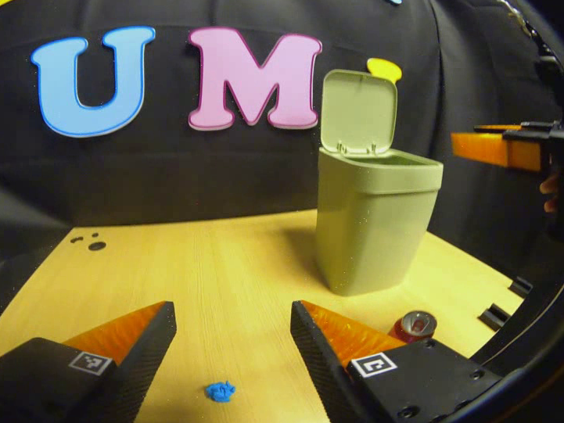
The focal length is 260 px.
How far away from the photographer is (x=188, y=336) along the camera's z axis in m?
0.336

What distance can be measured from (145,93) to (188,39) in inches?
7.19

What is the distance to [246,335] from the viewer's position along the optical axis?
35.7cm

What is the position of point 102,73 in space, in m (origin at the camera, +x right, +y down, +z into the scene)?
(-0.395, -0.366, 0.380)

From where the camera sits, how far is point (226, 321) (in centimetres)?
38.1

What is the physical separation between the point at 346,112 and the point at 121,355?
0.557 meters

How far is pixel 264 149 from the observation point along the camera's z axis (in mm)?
651

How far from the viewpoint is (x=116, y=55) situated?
1.212 ft

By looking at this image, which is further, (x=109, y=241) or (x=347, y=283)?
(x=109, y=241)

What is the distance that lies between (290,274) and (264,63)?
0.567 meters

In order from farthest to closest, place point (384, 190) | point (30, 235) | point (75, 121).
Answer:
point (30, 235), point (75, 121), point (384, 190)

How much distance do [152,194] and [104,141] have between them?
21.3 centimetres

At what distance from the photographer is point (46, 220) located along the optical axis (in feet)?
1.676

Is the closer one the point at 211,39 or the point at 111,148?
the point at 211,39

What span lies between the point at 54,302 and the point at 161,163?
46.8 centimetres

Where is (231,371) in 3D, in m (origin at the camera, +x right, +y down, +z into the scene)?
(-0.055, 0.261, 0.285)

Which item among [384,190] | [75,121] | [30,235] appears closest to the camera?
[384,190]

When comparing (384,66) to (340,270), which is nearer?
(340,270)

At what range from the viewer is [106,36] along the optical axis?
33.1 centimetres

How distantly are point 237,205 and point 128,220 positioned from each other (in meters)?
0.334

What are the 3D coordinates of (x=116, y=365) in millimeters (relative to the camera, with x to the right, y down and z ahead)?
(-59, 72, 64)

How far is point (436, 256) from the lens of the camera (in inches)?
23.02

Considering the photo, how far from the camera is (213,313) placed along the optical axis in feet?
1.306
